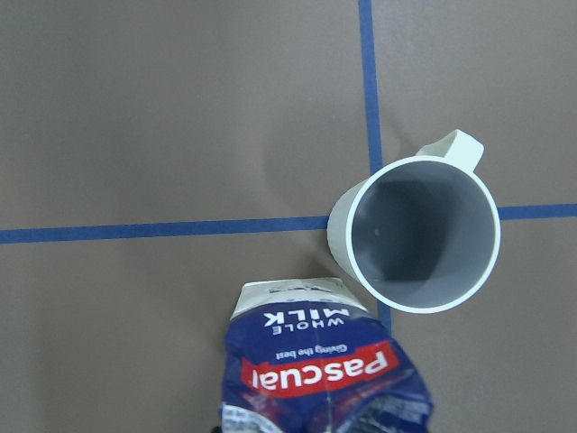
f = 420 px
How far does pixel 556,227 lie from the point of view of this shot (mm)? 319 mm.
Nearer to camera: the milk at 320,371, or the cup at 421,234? The milk.
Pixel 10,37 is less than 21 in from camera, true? Yes.
